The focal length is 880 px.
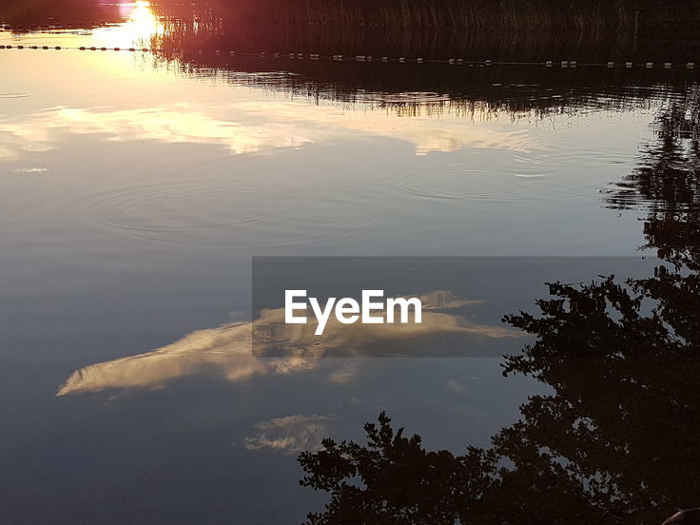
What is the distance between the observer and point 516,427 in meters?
4.64

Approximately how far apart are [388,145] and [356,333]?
630cm

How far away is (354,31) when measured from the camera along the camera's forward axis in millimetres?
30586

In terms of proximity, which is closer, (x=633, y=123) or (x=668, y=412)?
(x=668, y=412)

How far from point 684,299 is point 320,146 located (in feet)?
21.3

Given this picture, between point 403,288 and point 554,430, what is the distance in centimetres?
234

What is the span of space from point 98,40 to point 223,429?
28098 millimetres

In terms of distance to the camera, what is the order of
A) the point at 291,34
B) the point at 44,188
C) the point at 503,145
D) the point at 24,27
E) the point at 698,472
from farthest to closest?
the point at 24,27, the point at 291,34, the point at 503,145, the point at 44,188, the point at 698,472

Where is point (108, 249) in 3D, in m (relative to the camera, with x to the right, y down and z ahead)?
(-2.03, -0.10, 7.72)

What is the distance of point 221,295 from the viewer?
6.63 metres

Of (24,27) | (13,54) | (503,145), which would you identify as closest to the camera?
(503,145)

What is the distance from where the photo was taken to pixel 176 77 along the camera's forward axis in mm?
20047

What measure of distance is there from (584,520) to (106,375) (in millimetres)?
2974

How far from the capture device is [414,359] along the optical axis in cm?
556

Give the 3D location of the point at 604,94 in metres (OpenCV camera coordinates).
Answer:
(4.84, -3.19, 16.48)

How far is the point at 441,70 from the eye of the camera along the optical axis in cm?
2034

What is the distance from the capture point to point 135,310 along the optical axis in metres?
6.35

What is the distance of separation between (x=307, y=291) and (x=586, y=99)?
10.7 meters

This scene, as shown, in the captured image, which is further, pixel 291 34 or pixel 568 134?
pixel 291 34

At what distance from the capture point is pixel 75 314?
20.6ft

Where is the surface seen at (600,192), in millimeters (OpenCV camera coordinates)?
(2753, -770, 9476)

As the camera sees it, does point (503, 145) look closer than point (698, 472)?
No

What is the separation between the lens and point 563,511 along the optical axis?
386 centimetres
